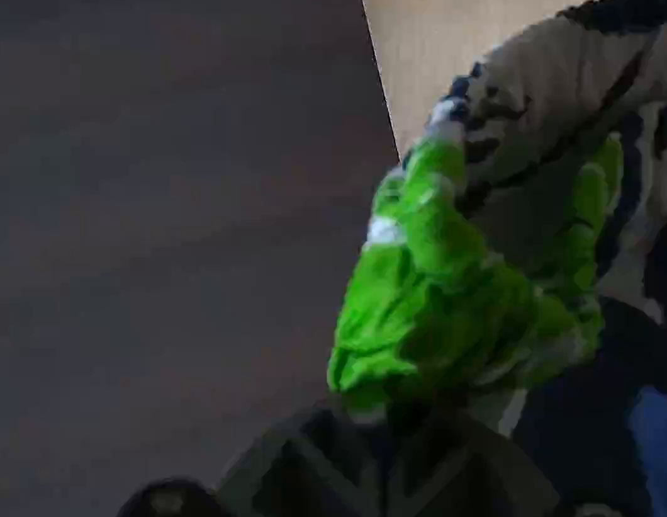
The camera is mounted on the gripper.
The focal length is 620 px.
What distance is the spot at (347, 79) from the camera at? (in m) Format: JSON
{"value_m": 0.891}
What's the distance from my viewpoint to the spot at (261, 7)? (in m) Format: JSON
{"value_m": 0.833}
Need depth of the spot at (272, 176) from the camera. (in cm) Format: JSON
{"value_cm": 88.2}
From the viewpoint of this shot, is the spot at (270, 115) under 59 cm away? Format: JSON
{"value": false}
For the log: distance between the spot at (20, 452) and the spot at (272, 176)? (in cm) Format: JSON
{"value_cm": 51.7}
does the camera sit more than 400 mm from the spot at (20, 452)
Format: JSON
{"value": true}
